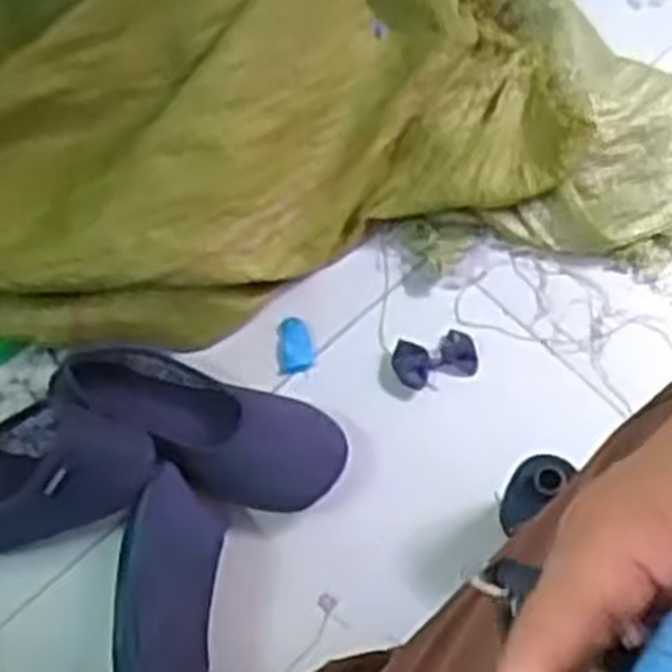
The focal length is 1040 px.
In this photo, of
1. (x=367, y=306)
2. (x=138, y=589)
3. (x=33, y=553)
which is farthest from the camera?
(x=367, y=306)

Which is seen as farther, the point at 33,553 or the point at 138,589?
the point at 33,553

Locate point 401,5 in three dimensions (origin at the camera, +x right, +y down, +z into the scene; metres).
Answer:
(0.061, -0.283, 0.974)

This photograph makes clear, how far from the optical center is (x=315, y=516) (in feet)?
2.844

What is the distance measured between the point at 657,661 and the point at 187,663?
1.898ft

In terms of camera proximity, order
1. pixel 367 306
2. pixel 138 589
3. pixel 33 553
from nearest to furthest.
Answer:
pixel 138 589 < pixel 33 553 < pixel 367 306

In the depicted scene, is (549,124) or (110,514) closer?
(110,514)

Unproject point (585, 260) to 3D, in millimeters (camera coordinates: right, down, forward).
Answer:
(227, -68, 954)

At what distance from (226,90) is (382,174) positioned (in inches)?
5.89

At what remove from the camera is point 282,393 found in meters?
0.924

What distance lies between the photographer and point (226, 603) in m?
0.843

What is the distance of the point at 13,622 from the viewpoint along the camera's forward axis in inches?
34.07

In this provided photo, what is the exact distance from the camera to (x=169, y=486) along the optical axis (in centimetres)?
84.4

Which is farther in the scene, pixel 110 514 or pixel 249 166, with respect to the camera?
pixel 249 166

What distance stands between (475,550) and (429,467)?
0.082m

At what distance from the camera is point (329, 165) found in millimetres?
956

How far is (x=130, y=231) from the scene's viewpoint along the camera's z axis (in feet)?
2.943

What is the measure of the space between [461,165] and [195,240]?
0.241 m

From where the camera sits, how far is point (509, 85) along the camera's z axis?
0.973 metres

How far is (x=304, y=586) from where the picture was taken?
2.752ft

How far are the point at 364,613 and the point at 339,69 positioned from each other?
477mm

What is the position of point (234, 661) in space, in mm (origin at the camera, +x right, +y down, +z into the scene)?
(-83, 262, 824)

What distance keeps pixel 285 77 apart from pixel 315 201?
0.334 ft
